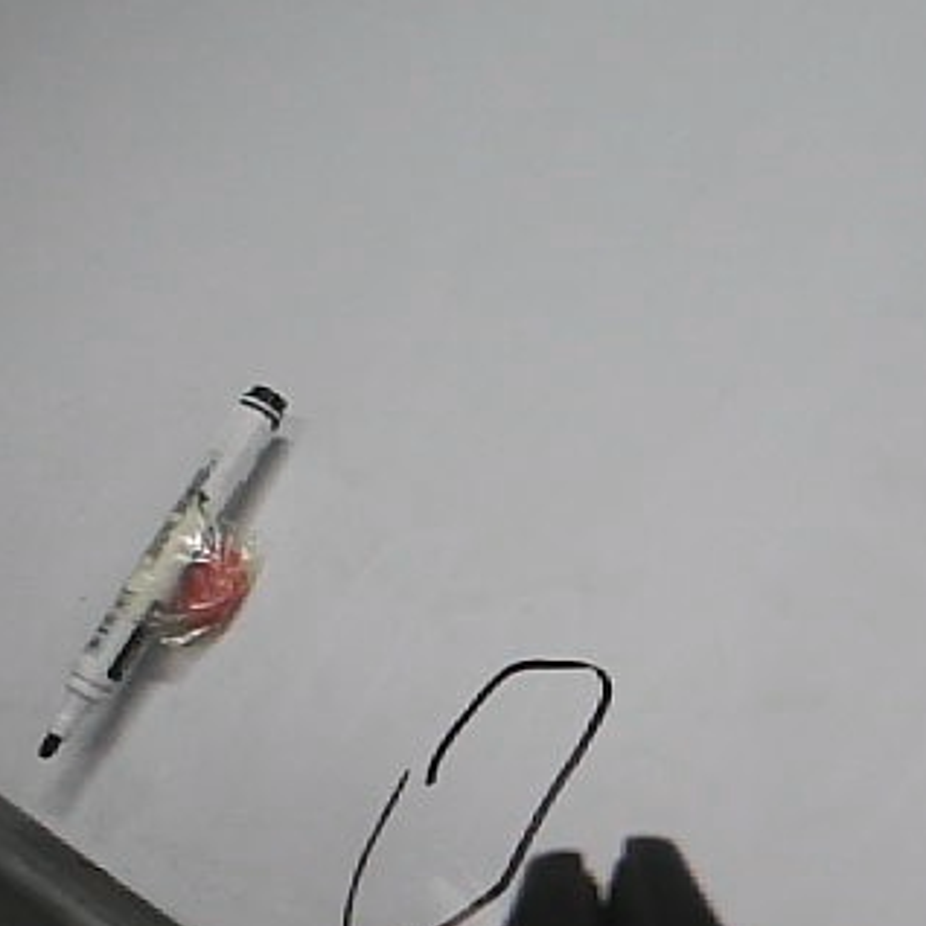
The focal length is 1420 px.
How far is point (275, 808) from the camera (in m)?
0.419
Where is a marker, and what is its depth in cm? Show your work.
Position in the image: (103, 668)
Opposite edges: (44, 758), (271, 392)
Size in pixels = √((271 − 44)² + (758 − 392)²) = 431 px
Physical size ≈ 13.8 cm
Distance = focal length × physical size / size in pixels = 1420 × 13.8 / 431 = 45.5 cm
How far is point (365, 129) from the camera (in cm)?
55.4
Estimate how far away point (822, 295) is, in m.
0.413
